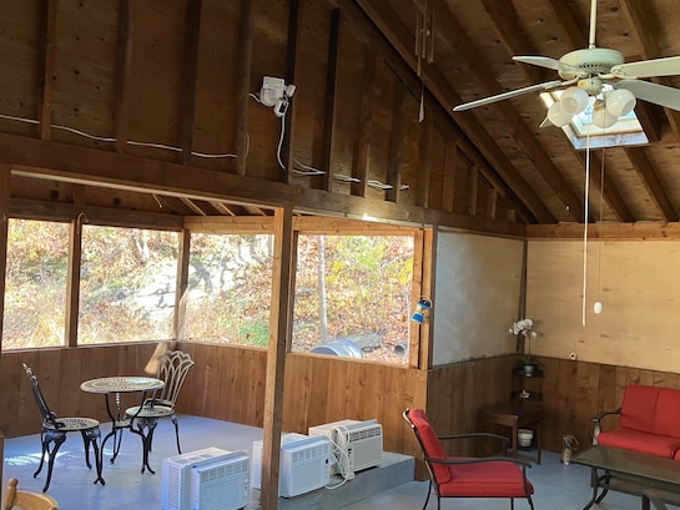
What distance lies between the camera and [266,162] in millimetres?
4631

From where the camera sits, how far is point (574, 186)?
693cm

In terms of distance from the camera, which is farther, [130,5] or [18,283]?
[18,283]

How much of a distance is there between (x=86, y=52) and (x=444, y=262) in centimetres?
397

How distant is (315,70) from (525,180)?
311cm

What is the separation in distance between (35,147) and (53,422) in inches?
94.4

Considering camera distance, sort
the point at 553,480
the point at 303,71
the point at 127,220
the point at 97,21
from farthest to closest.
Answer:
1. the point at 127,220
2. the point at 553,480
3. the point at 303,71
4. the point at 97,21

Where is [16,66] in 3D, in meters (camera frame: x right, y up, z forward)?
(-1.65, 0.96, 3.30)

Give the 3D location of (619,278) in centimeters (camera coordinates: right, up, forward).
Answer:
(311, -26, 714)

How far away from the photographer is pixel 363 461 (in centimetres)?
561

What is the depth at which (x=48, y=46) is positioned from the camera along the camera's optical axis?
337 centimetres

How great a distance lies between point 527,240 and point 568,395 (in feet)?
6.21

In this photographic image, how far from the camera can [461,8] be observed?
16.8 ft

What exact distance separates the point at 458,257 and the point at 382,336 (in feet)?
4.06

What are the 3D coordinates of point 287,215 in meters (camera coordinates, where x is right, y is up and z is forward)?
(-0.38, 0.29, 4.72)

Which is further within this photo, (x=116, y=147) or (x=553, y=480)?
(x=553, y=480)

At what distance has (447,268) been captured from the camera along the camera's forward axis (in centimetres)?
649

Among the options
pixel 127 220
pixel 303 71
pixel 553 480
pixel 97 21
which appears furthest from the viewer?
pixel 127 220

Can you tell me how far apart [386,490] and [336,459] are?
682 mm

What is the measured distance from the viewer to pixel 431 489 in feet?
17.7

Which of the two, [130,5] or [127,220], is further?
[127,220]

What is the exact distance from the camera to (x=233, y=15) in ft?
14.2

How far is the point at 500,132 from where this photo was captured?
6.37 m
